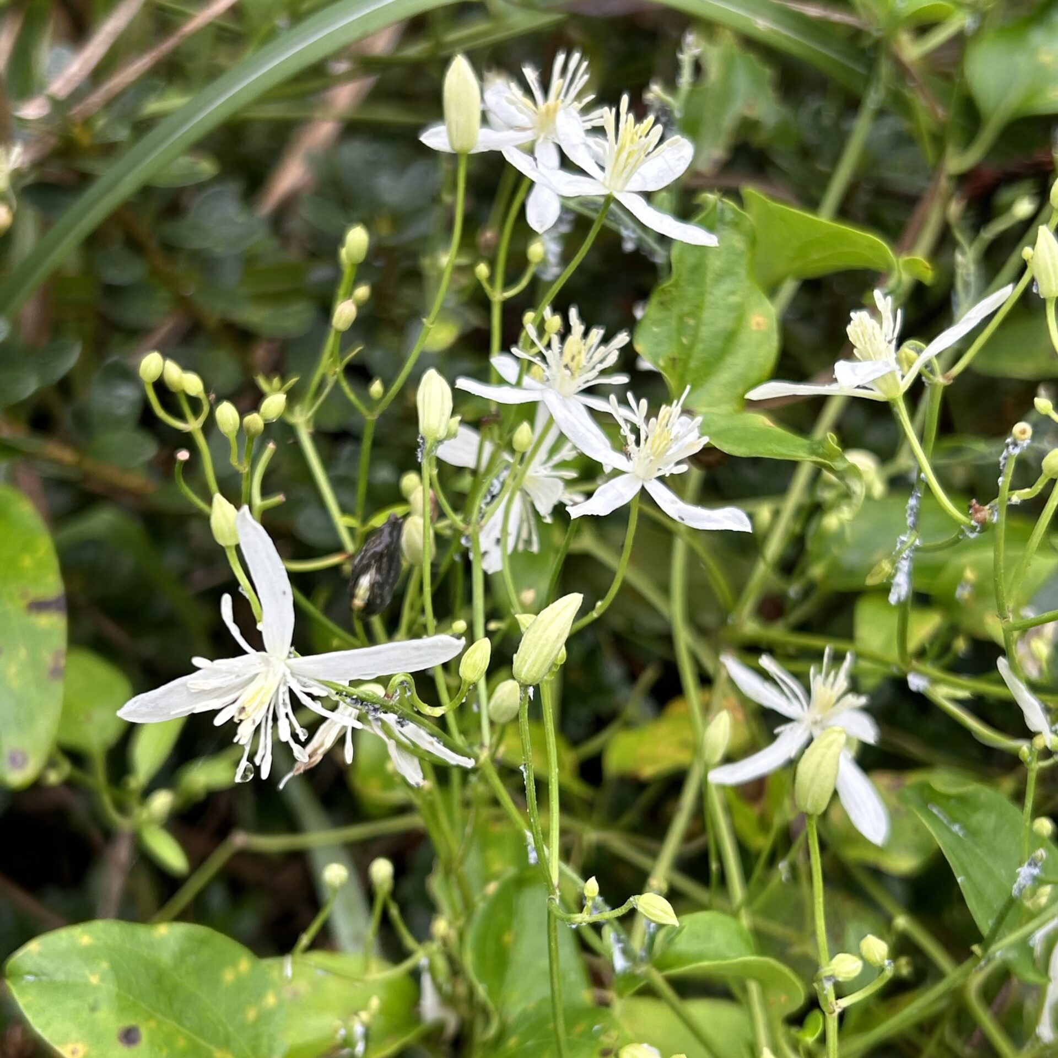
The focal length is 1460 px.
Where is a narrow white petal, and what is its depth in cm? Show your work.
Location: (268, 583)
Edges: (247, 507), (286, 656)
Size in the image = sqrt((286 - 247)^2 + (656 - 507)^2) = 154 px
Real size ≈ 1.3 cm
Depth = focal length * real size / size in the image = 1460 * 1.3 / 154 = 12.3 cm
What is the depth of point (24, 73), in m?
0.206
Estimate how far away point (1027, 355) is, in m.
0.195
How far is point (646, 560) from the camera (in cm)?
20.3
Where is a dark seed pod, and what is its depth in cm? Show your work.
Location: (376, 570)
Edges: (362, 616), (393, 514)
Size in the image = sqrt((393 - 362)^2 + (616 - 514)^2) = 107 px
Real size ≈ 1.0 cm
Depth = focal length * real size / size in the image = 1460 * 1.0 / 107 = 13.6 cm
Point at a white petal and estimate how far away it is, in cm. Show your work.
Location: (377, 659)
Edges: (290, 670), (462, 647)
Size in the image = sqrt((462 - 290)^2 + (670 - 647)^2) = 174 px
Real size ≈ 1.5 cm
Depth = focal length * real size / size in the image = 1460 * 1.5 / 174 = 12.6 cm
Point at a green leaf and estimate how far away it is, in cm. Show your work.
Location: (711, 317)
Edges: (705, 408), (719, 200)
Size in the image = sqrt((719 - 705)^2 + (408 - 200)^2) = 208 px
Real size ≈ 2.2 cm
Depth = focal length * real size / size in the image = 1460 * 2.2 / 208 = 15.4 cm
